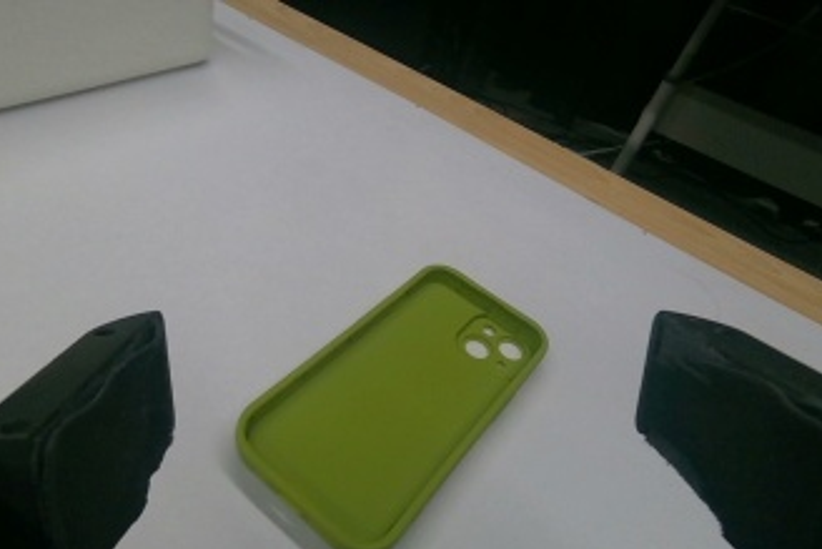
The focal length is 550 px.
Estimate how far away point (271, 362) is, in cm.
24.7
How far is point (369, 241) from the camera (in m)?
0.317
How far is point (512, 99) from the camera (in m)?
1.943
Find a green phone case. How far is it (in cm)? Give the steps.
Position in the image: (357, 432)
Edges: (337, 341), (460, 459)
Size in the image = sqrt((460 - 337)^2 + (459 - 341)^2) = 170 px
True size ≈ 7.5 cm
Depth = focal length * true size / size in the image = 550 * 7.5 / 170 = 24.3 cm
